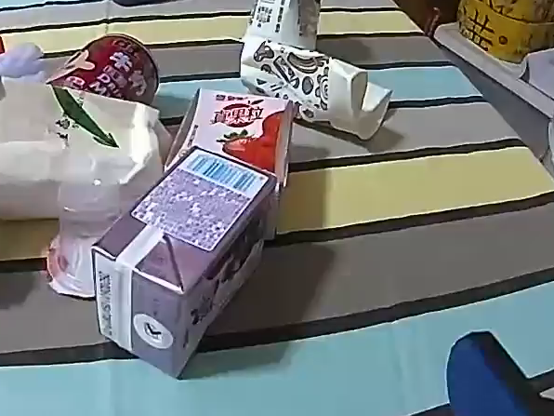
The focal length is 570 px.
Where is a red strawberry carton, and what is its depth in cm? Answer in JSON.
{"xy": [250, 129], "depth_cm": 26.9}
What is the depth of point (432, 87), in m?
0.370
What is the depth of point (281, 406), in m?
0.192
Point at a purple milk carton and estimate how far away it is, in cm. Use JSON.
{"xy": [178, 255], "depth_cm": 18.1}
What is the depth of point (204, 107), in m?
0.280
